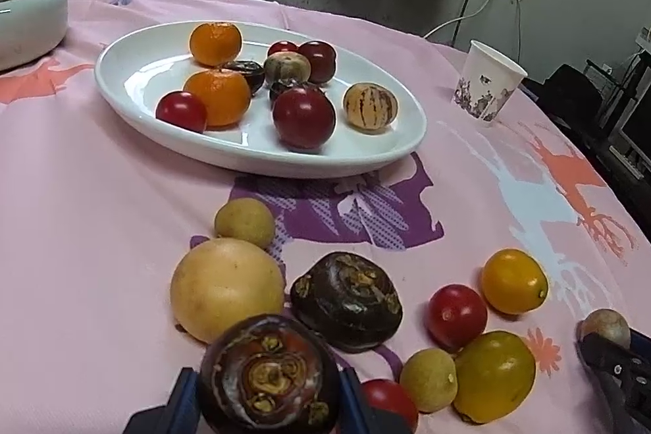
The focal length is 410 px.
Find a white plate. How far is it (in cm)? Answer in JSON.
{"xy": [147, 65], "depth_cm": 29.7}
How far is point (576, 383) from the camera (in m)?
0.19
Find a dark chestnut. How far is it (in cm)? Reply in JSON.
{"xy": [348, 299], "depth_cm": 16.2}
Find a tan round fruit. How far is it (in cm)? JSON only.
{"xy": [227, 282], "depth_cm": 15.1}
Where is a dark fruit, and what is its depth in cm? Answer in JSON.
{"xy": [267, 386], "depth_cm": 10.3}
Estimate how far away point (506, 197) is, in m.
0.30
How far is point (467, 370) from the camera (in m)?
0.15
